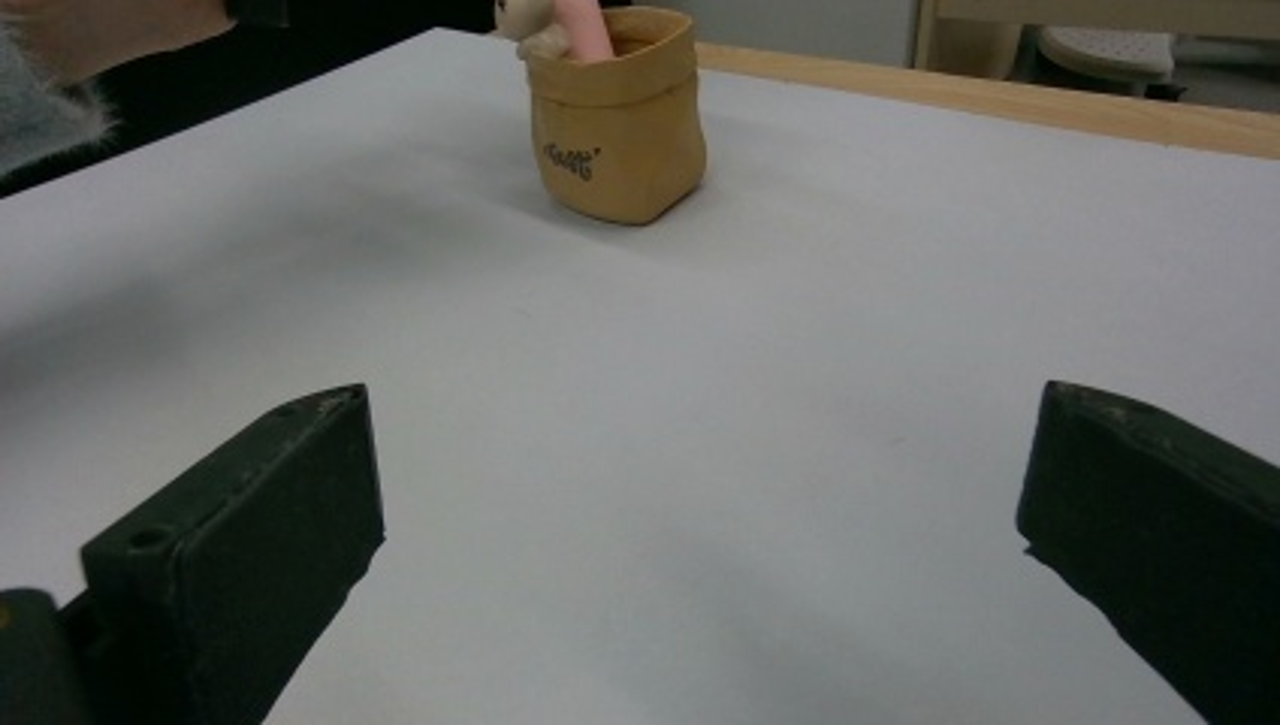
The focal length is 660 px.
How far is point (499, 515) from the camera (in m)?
0.196
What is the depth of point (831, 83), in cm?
44.0
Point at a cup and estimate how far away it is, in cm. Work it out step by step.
Pixel: (617, 128)
Opposite edges: (533, 126), (695, 109)
Apparent span = √((695 − 533)² + (126 − 109)²) = 163 px
Actual span ≈ 7.4 cm
Distance from the camera = focal length × actual span ÷ apparent span = 660 × 7.4 ÷ 163 = 30.0 cm
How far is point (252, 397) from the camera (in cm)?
25.8
